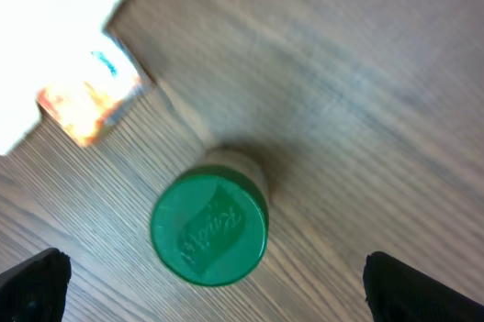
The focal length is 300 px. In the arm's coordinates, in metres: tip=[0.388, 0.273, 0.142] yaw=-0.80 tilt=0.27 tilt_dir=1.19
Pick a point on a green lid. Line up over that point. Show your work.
Green lid: pixel (209, 217)
Spot straight below the gripper: (236, 201)
Offset right in the image ~ -0.014 m
Offset up in the image ~ -0.010 m
Image right, in the arm's axes = (cos(yaw), sin(yaw)) = (cos(-0.80), sin(-0.80)) = (0.697, -0.717)
Image up, in the arm's axes = (-sin(yaw), cos(yaw)) = (0.717, 0.697)
Move = offset right * image right + offset up * image up = -0.014 * (0.697, -0.717) + (-0.010) * (0.717, 0.697) = (-0.017, 0.003) m
Goal = tip + move = (0.388, 0.273) + (-0.017, 0.003) = (0.371, 0.276) m
Distance to move = sqrt((-0.017)**2 + 0.003**2) = 0.017 m
Already lined up (within 0.02 m)? 0.017 < 0.02, so yes
